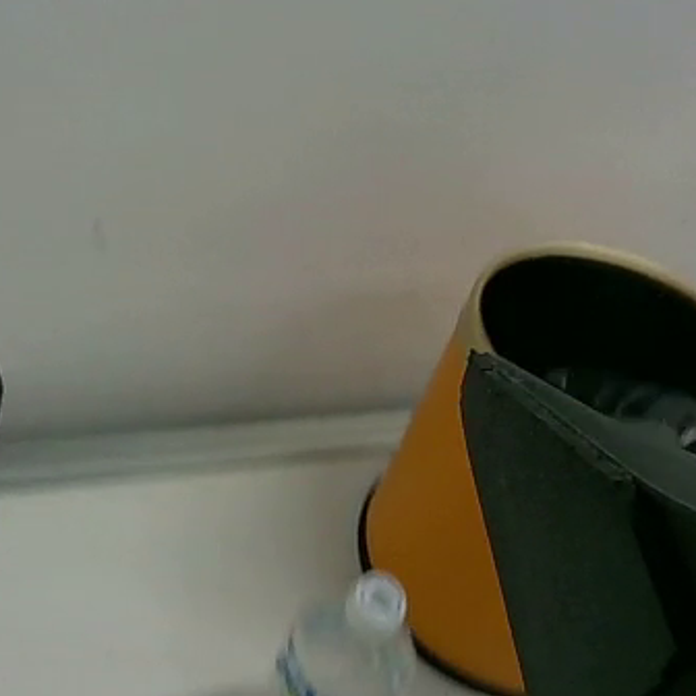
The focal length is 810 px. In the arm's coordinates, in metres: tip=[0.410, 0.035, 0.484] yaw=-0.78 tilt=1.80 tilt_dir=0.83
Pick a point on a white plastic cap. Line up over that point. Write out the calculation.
White plastic cap: at (378, 601)
Where the gripper would land: below the picture
Offset right in the picture: about 0.119 m
Offset up in the picture: about 0.134 m
Picture right, in the arm's axes = (cos(yaw), sin(yaw)) = (cos(-0.78), sin(-0.78)) = (0.711, -0.703)
Picture up, in the arm's axes = (-sin(yaw), cos(yaw)) = (0.703, 0.711)
Move = offset right * picture right + offset up * picture up = 0.119 * (0.711, -0.703) + 0.134 * (0.703, 0.711) = (0.179, 0.012) m
New position = tip + move = (0.410, 0.035) + (0.179, 0.012) = (0.589, 0.047) m
Distance to move = sqrt(0.179^2 + 0.012^2) = 0.179 m
Lined up before moving (within 0.02 m)? 0.179 >= 0.02, so no
